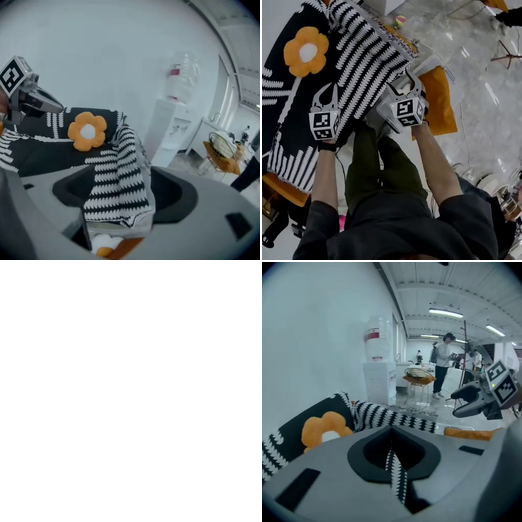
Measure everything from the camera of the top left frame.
Operator: Let me know whether the spot at (70,70) is farther from the camera than 20 centimetres.
A) No
B) Yes
Robot: B
Operator: Let me know whether the spot at (121,192) is farther from the camera than 46 centimetres.
A) No
B) Yes
Robot: A
Operator: Let me know whether the spot at (123,169) is farther from the camera than 20 centimetres.
A) No
B) Yes
Robot: B
Operator: Let me know whether the spot at (160,75) is farther from the camera than 30 centimetres.
A) Yes
B) No
Robot: A
